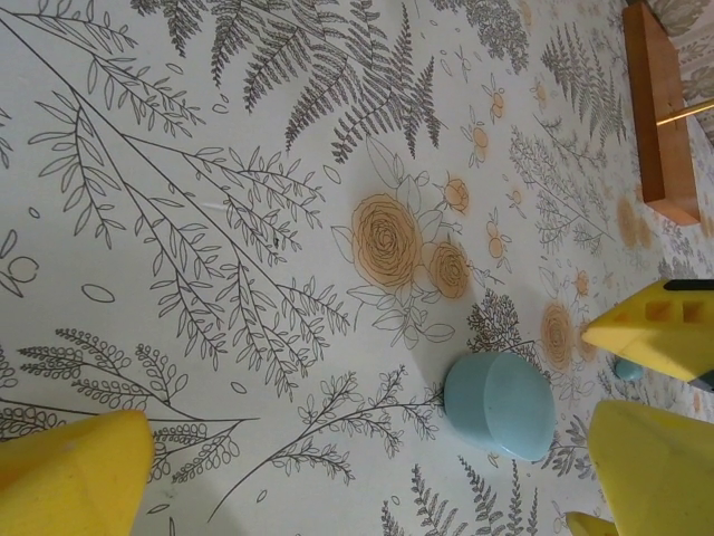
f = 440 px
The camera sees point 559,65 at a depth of 12.8 in.
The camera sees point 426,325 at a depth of 7.5 in.
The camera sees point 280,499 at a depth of 5.3 in.
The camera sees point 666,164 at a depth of 16.4 in.
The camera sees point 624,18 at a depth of 17.6 in.
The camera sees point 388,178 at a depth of 7.4 in.
